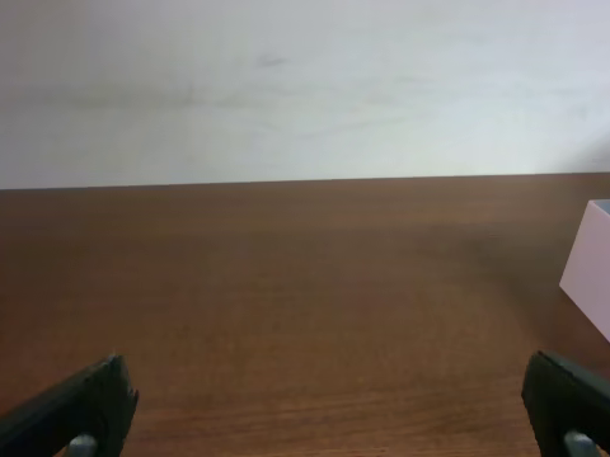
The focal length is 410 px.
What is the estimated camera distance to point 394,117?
0.586 metres

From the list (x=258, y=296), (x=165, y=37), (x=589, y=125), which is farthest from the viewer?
(x=589, y=125)

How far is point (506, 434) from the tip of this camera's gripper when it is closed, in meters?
0.229

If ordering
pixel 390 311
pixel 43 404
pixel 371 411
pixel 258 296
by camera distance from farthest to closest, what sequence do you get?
1. pixel 258 296
2. pixel 390 311
3. pixel 371 411
4. pixel 43 404

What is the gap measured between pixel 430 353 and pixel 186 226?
33.2 centimetres

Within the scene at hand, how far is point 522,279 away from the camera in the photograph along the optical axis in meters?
0.394

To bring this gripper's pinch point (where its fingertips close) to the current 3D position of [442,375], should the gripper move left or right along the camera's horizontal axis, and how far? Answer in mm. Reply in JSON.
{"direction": "right", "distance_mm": 98}

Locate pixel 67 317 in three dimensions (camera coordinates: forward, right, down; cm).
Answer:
(38.2, -21.2, 8.0)

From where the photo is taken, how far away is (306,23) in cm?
53.0

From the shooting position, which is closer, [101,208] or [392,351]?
[392,351]

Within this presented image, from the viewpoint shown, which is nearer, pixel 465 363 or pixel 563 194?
pixel 465 363

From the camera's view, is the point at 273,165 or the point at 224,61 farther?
the point at 273,165

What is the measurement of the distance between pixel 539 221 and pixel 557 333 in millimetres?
206

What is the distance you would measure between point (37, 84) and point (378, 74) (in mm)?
458

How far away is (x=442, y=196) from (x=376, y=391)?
1.142ft

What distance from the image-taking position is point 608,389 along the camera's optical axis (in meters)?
0.069

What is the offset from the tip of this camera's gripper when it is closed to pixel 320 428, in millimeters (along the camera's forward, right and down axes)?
(176, 5, 98)

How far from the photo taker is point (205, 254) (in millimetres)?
462

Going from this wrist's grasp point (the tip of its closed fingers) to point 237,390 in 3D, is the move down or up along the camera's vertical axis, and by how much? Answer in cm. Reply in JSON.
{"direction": "down", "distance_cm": 8.4}

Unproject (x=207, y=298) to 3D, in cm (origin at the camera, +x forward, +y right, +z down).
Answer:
(39.5, -9.1, 6.6)

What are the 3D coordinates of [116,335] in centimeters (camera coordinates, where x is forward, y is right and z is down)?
(35.9, -15.9, 9.1)

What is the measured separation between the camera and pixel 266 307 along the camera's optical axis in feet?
1.244

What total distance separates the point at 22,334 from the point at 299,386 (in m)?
0.246

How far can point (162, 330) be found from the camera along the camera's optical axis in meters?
0.360

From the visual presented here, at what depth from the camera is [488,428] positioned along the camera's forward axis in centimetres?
26.2

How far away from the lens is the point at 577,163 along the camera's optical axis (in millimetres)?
615

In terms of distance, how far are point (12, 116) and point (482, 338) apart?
659 mm
